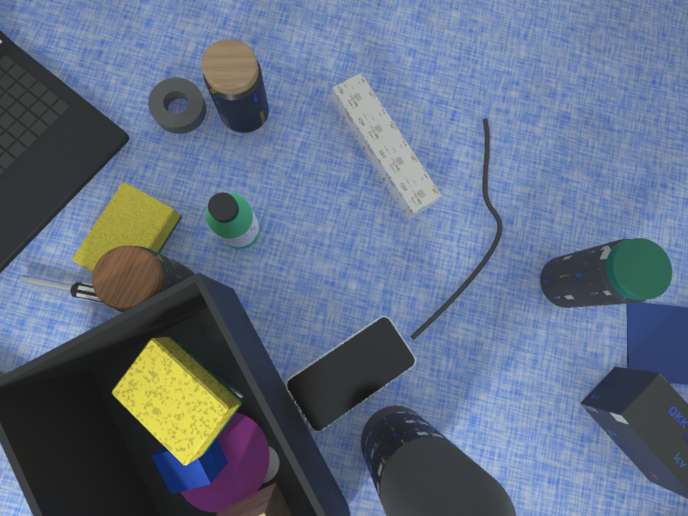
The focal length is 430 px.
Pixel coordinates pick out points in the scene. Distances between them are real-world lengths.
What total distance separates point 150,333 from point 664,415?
0.595m

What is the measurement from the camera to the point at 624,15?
0.654 metres

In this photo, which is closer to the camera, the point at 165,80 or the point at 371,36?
the point at 165,80

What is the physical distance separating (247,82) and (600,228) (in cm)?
50.5

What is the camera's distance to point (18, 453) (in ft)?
1.151

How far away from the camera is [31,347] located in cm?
51.9

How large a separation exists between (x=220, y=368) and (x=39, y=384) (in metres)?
0.182

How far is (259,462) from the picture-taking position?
48.4 cm

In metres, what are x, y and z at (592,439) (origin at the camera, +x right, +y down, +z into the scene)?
(0.320, 0.233, 0.551)

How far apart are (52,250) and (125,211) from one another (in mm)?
115

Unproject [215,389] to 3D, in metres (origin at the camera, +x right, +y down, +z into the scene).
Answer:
(-0.118, 0.121, 0.394)

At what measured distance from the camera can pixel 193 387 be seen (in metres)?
0.387

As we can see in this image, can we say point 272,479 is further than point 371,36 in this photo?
No

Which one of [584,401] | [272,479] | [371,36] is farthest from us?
[371,36]

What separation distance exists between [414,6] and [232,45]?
0.998 ft

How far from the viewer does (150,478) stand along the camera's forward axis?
0.503 meters

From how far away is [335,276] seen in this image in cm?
55.9

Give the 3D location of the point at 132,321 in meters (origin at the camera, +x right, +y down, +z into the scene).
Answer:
(-0.194, 0.058, 0.392)

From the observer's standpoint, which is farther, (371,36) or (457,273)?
(371,36)

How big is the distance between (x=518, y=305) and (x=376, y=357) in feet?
0.669

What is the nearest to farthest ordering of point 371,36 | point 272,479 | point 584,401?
1. point 272,479
2. point 584,401
3. point 371,36

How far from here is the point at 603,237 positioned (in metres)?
0.595

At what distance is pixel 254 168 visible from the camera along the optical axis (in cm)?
57.4
